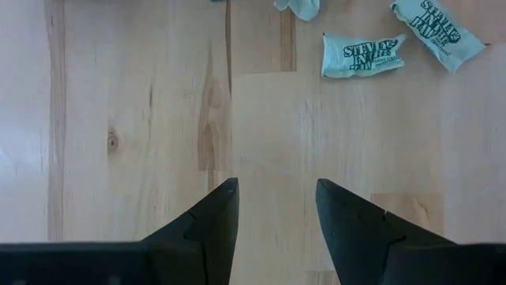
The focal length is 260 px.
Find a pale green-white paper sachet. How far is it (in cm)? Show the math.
Pixel: (454, 44)
Opposite edges: (422, 41), (449, 14)
Size in the image = √((449 − 422)² + (41 − 14)²) = 38 px
Actual size ≈ 2.2 cm
Depth = focal length × actual size / size in the image = 260 × 2.2 / 38 = 15.1 cm
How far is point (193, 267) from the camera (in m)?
0.051
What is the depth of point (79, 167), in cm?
17.7
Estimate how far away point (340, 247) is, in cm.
8.2
